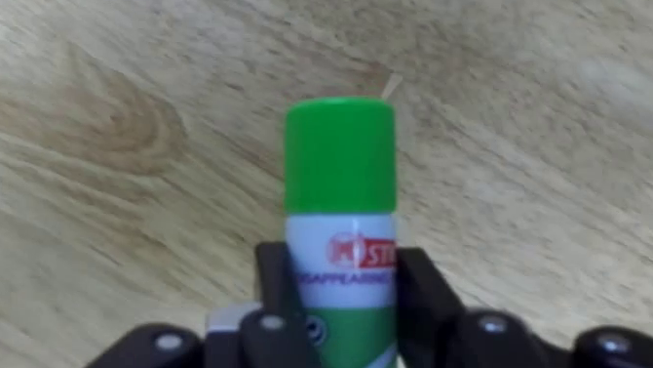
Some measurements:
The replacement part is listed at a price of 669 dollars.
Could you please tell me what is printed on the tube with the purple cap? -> The cap on the tube is actually green, not purple, and the label includes the word "disappearing".
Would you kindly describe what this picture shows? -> A gripper with black fingers is at a glue stick with a bright cap and a printed label, above a wood-patterned surface.
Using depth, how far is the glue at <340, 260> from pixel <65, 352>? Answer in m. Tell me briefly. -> approx 0.145 metres
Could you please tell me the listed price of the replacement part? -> 669 dollars
